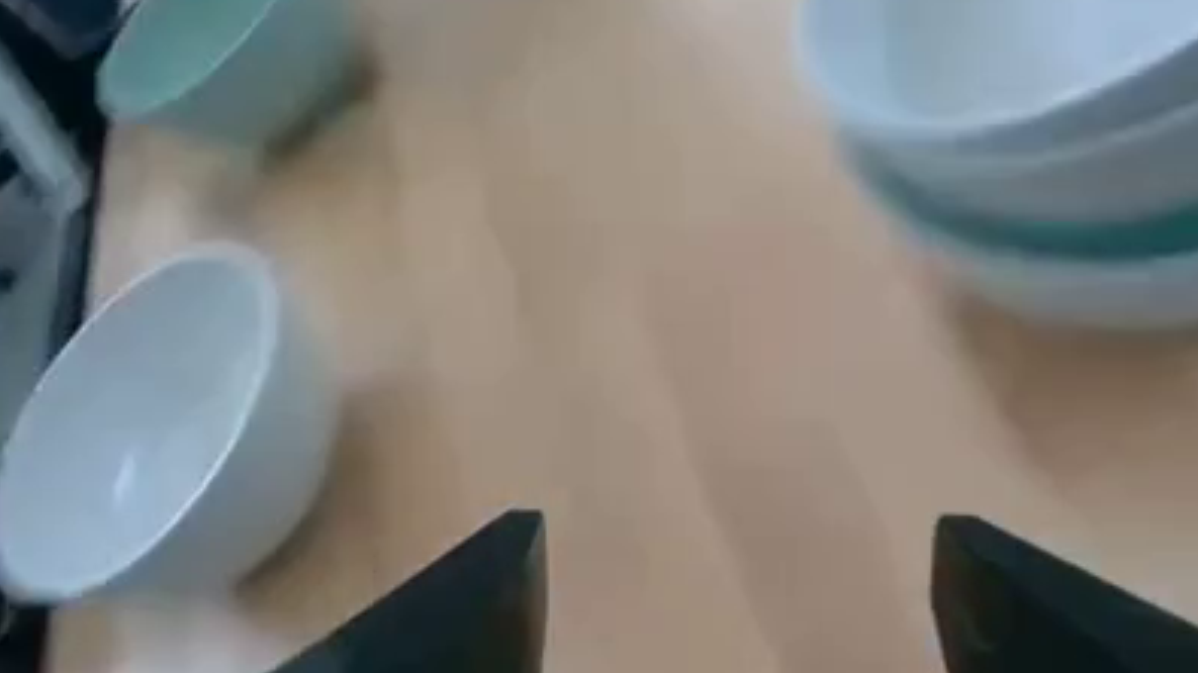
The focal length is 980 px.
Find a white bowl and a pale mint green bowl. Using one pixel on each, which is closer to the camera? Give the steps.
White bowl: pixel (162, 468), depth: about 43.1 cm
Pale mint green bowl: pixel (228, 59), depth: about 49.4 cm
Compare the depths: 43.1 < 49.4
Answer: white bowl
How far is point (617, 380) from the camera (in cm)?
36.8
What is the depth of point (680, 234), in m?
0.386
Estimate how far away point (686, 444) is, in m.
0.339
